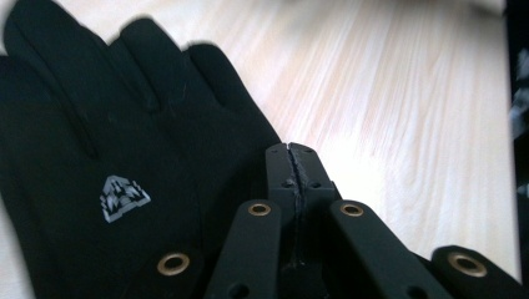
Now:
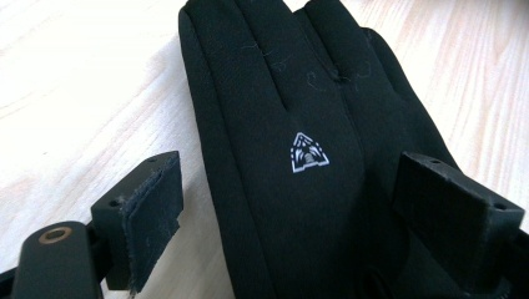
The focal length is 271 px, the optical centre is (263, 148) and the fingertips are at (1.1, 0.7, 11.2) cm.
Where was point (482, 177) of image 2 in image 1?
[418, 189]
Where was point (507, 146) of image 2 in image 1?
[440, 154]
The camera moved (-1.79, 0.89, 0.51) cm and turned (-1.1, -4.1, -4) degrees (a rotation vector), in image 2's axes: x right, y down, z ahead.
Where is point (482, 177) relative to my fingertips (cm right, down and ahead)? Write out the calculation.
In image 1: (418, 189)
Lens distortion: small
Corrected for the turn = (418, 189) rotated by (1.1, 4.1, 4) degrees = (441, 197)
Parallax in x = 441 - 482 = -41 px
Pixels from centre = 441 - 263 = 178 px
Depth = (focal length × move right - pixels from centre × move ahead) / parallax = (271 × (-1.79) - 178 × 0.51) / (-41) = (-485.09 - 90.78) / (-41) = -575.87 / (-41) = 14.0 cm
Right of the camera ≈ 11.5 cm
Down from the camera ≈ 1.5 cm
From the fingertips = (right, down, depth) - fingertips = (11.5, 1.5, 14.0) - (1.1, 0.7, 11.2) = (10.4, 0.8, 2.8) cm
If I closed now, would that point be between the fingertips? no
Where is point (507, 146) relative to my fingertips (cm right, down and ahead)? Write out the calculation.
In image 1: (440, 154)
Lens distortion: small
Corrected for the turn = (440, 154) rotated by (1.1, 4.1, 4) degrees = (468, 163)
Parallax in x = 468 - 507 = -39 px
Pixels from centre = 468 - 263 = 205 px
Depth = (focal length × move right - pixels from centre × move ahead) / parallax = (271 × (-1.79) - 205 × 0.51) / (-39) = (-485.09 - 104.55) / (-39) = -589.64 / (-39) = 15.1 cm
Right of the camera ≈ 13.8 cm
Down from the camera ≈ -0.1 cm
From the fingertips = (right, down, depth) - fingertips = (13.8, -0.1, 15.1) - (1.1, 0.7, 11.2) = (12.7, -0.8, 3.9) cm
If I closed now, would that point be between the fingertips? no
